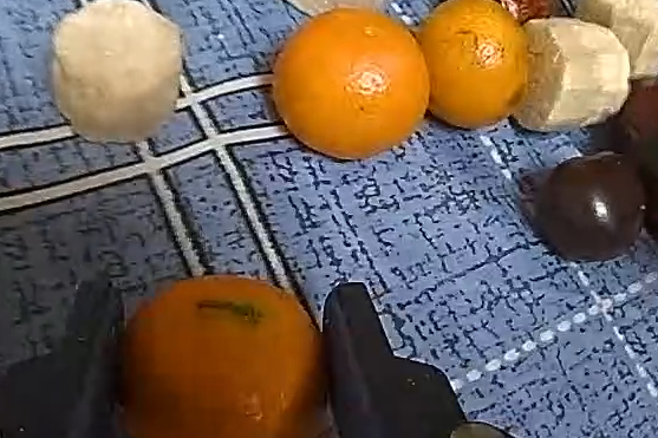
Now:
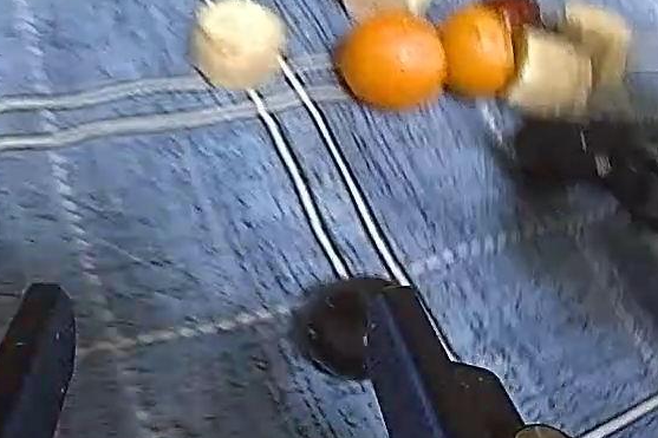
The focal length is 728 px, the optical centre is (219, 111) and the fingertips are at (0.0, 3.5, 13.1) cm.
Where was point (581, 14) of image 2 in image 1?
out of view
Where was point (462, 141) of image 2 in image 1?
[454, 198]
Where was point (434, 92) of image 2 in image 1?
[412, 125]
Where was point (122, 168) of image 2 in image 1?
out of view
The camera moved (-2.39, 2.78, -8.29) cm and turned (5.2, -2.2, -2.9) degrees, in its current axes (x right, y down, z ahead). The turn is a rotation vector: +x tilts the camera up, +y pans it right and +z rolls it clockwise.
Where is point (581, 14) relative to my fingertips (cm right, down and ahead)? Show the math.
Same point in image 1: out of view, so can't triangulate
Depth: about 28.8 cm
Right of the camera: about 15.9 cm
Down from the camera: about -4.2 cm
Offset = (right, down, depth) - fingertips = (15.9, -4.2, 28.8) - (0.0, 3.5, 13.1) = (15.9, -7.7, 15.7) cm
Between the fingers? no
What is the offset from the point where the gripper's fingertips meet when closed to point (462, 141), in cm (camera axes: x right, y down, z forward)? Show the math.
Same point in image 1: (454, 198)
Lens distortion: small
Without the rotation = (454, 198) rotated by (-5.2, 2.2, 2.9) degrees = (483, 280)
Shift in y = 280 - 141 = 139 px
Pixels from centre = 280 - 111 = 169 px
Depth = (focal length * move down - pixels from centre * move ahead) / shift = (728 * 2.78 - 169 * (-8.29)) / 139 = (2023.84 - (-1401.01)) / 139 = 3424.85 / 139 = 24.6 cm
Right of the camera: about 8.6 cm
Down from the camera: about 1.0 cm
Offset = (right, down, depth) - fingertips = (8.6, 1.0, 24.6) - (0.0, 3.5, 13.1) = (8.6, -2.5, 11.5) cm
Between the fingers? no
